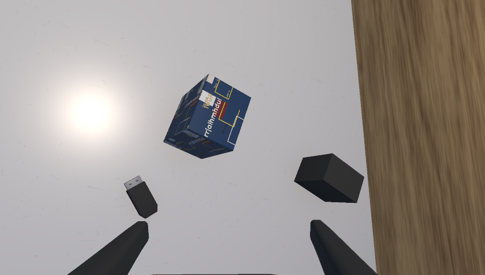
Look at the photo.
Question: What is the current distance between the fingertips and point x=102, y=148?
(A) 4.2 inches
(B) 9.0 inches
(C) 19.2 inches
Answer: B

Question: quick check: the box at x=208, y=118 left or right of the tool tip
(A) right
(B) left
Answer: B

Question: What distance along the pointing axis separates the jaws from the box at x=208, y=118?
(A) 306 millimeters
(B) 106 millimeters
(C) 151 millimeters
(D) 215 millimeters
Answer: C

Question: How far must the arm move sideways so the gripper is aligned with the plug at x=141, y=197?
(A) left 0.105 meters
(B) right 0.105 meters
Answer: A

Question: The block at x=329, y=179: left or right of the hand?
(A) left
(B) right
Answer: B

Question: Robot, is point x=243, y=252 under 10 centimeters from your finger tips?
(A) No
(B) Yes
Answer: A

